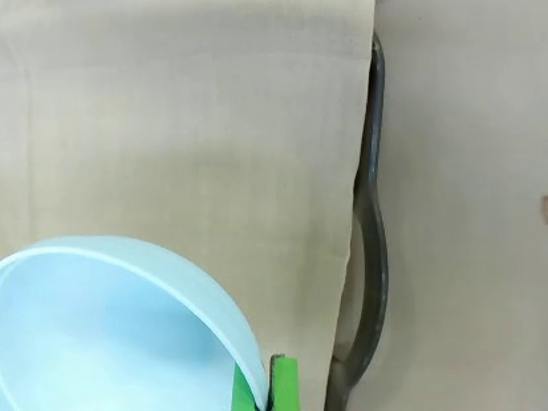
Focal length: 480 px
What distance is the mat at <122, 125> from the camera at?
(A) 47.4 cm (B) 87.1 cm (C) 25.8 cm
C
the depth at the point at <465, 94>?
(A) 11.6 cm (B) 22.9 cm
B
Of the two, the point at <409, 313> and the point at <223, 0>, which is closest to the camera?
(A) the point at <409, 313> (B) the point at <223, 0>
B
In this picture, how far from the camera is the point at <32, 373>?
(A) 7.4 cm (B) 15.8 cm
B
